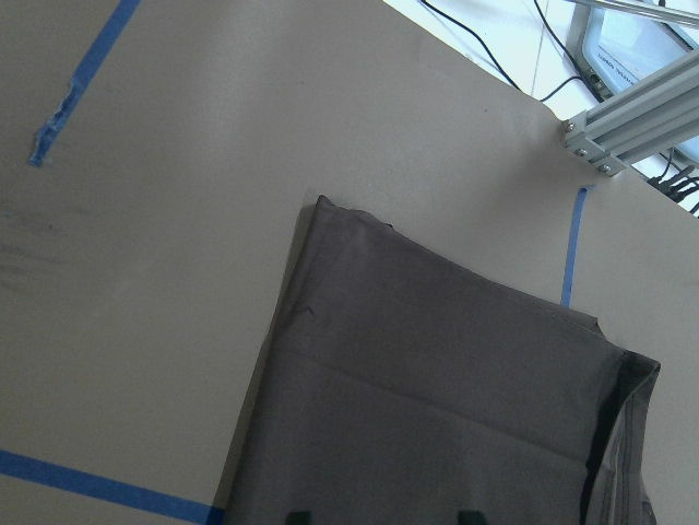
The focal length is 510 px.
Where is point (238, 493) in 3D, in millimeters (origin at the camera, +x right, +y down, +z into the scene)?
(-62, 128, 284)

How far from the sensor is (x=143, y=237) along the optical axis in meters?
0.30

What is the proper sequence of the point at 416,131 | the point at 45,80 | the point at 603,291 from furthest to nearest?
the point at 603,291 → the point at 416,131 → the point at 45,80

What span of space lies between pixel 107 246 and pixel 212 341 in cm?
8.0

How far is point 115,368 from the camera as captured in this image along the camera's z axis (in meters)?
0.28

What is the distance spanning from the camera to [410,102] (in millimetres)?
415

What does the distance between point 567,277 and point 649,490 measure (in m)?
0.19

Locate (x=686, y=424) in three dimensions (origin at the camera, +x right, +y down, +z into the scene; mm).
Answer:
(315, 149, 474)

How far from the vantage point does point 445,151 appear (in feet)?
1.37

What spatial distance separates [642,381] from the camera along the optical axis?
44.6 centimetres

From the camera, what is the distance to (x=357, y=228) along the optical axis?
35.8 cm

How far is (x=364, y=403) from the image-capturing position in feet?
1.09

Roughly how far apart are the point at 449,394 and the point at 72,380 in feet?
0.79

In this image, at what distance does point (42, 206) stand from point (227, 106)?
13.1cm

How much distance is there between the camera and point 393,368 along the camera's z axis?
0.35 metres

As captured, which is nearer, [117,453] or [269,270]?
[117,453]

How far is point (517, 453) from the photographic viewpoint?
37.9cm

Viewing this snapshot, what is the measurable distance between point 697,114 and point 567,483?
1.021 feet

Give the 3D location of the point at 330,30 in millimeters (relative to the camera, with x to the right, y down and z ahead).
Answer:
(-15, -183, 396)

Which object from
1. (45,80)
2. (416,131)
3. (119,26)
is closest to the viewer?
(45,80)

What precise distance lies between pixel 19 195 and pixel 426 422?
0.28 m

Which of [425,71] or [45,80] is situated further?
[425,71]

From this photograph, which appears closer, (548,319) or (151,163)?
(151,163)
